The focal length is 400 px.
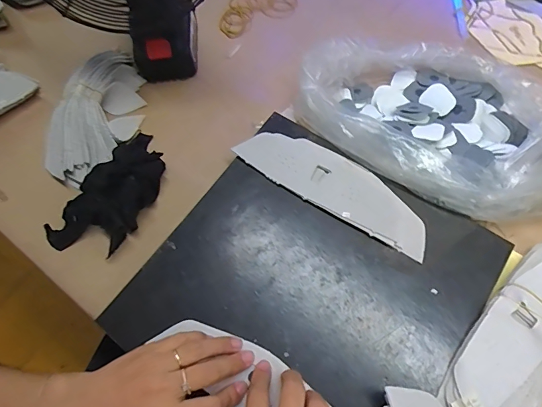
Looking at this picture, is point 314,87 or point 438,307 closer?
point 438,307

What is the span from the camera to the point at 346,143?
444 mm

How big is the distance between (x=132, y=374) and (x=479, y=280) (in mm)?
325

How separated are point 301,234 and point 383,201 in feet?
0.306

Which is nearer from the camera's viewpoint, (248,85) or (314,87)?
(314,87)

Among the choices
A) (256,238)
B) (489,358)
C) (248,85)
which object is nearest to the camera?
(489,358)

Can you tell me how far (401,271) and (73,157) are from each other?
38.8 centimetres

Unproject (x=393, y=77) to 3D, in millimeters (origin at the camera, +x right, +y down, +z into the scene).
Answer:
(160, -164, 521)

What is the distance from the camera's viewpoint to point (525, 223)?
42.6 cm

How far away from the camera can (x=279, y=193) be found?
434mm

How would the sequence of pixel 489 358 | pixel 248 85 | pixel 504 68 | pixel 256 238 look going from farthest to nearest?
pixel 248 85
pixel 504 68
pixel 256 238
pixel 489 358

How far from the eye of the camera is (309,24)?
1.925 ft

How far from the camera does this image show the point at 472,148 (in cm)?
43.8

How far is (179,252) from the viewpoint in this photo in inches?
16.44

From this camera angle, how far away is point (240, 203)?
43.5cm

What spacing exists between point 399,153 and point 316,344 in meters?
0.209

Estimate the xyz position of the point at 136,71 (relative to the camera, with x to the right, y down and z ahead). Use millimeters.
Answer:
(-184, -180, 543)

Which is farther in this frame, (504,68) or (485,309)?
(504,68)

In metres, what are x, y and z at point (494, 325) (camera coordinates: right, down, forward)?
(0.200, 0.109, 0.356)

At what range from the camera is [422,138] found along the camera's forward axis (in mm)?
445

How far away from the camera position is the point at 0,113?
0.514 meters

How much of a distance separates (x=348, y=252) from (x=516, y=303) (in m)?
0.156

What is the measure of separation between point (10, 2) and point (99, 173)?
0.405 meters
